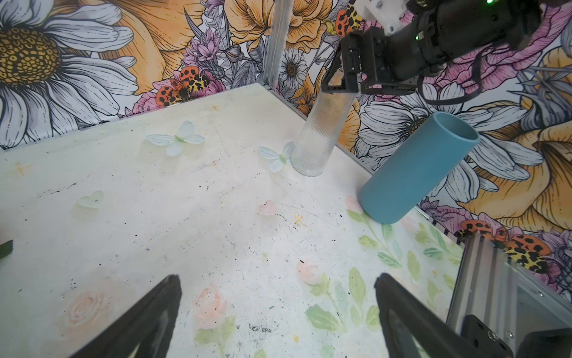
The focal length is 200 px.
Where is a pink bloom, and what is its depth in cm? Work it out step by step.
Location: (308, 272)
Endpoints: (297, 271), (320, 276)
Apparent size = √((320 − 297)² + (276 − 271)²) = 24 px
Physical size ≈ 4.1 cm
Distance = focal length × physical size ÷ apparent size = 200 × 4.1 ÷ 24 = 34.2 cm
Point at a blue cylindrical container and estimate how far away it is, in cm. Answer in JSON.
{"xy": [438, 146], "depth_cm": 30.8}
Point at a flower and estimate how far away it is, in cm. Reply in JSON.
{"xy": [58, 87], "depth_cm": 37.4}
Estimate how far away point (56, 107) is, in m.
0.389
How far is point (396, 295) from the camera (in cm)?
8.3
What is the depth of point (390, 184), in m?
0.385
